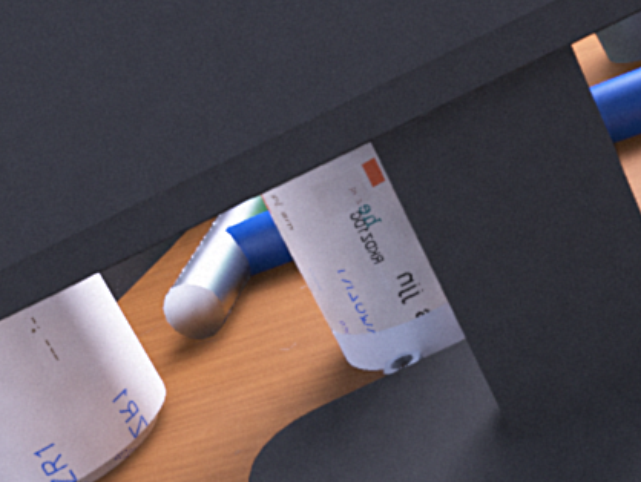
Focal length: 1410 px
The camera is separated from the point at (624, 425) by 363 mm.
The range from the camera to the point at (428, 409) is 422 mm.
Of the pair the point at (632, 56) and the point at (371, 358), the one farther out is the point at (632, 56).
